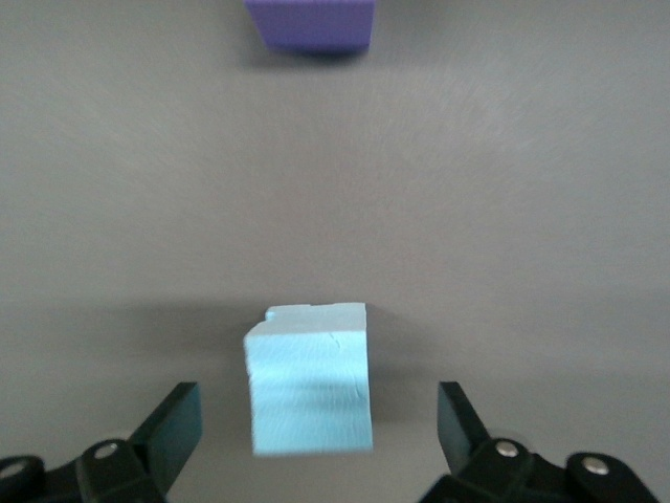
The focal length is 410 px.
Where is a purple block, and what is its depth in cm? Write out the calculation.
Pixel: (310, 23)
Edge pixels: (257, 29), (372, 29)
Apparent size = 372 − 257 = 115 px
Actual size ≈ 6.1 cm
Distance = focal length × actual size ÷ apparent size = 410 × 6.1 ÷ 115 = 21.7 cm
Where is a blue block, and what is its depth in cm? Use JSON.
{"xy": [308, 384], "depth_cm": 18.3}
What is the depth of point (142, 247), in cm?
24.9
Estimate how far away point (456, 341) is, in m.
0.253
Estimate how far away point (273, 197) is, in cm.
24.5
